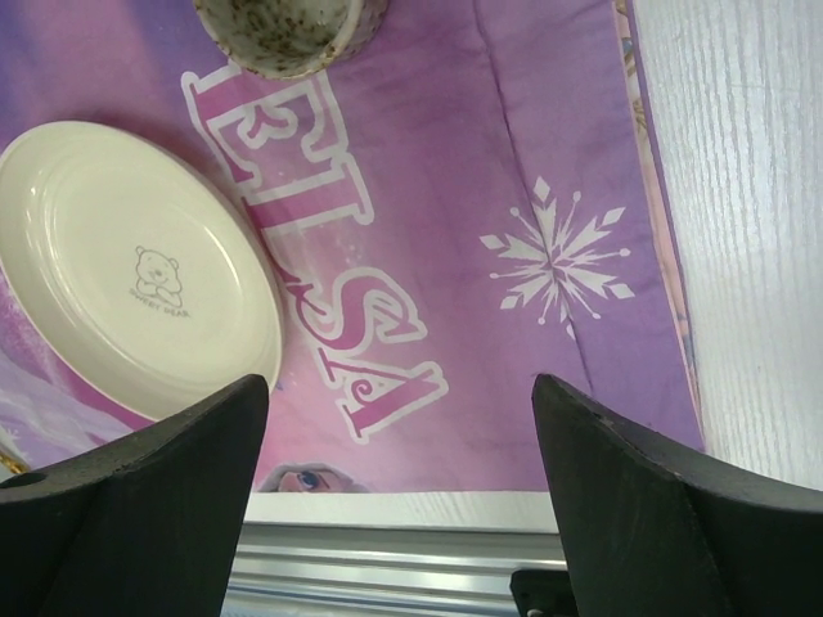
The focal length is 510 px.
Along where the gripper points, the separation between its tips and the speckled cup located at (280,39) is 15.1cm.
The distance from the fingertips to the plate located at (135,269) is 24.0cm.
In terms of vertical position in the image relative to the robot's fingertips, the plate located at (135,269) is further up.
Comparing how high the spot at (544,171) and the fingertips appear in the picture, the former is higher.
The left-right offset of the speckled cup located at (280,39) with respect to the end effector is 5.3cm left.
